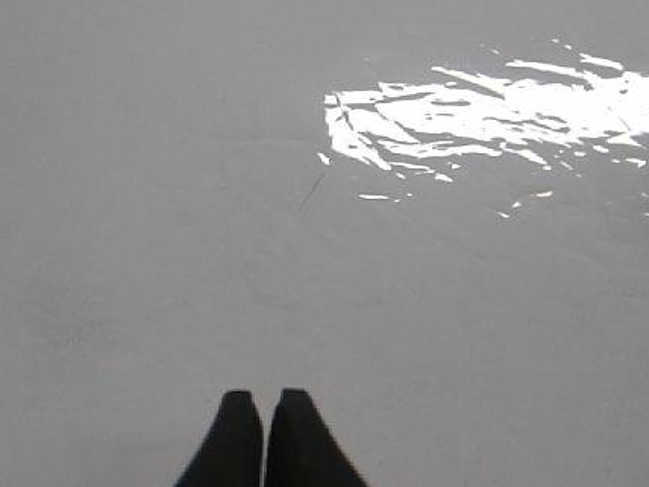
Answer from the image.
Prompt: How far does the spot at pixel 147,468 lie from the point of view of this shot?
Response: It's about 10.0 inches away.

Prompt: Taking depth into account, what's the distance between the spot at pixel 147,468 and the spot at pixel 408,484?
Response: It comes to 3.5 inches.

Prompt: The spot at pixel 537,257 — depth?
Response: The spot at pixel 537,257 sits about 11.3 inches away.

Prompt: How far into the scene is the spot at pixel 372,78, counting from the camera?
Response: Estimated at 12.2 inches.

Prompt: The spot at pixel 408,484 — depth?
Response: Its depth is about 10.2 inches.

Prompt: Estimate the true distance between the spot at pixel 372,78 and the spot at pixel 253,201.
Response: I get 2.9 inches.

Prompt: Estimate how far from the lens the spot at pixel 505,389 is.
Response: Maybe 10.7 inches.

Prompt: Estimate the distance that separates the spot at pixel 451,102 and the spot at pixel 537,257.
Response: It's about 2.8 inches.

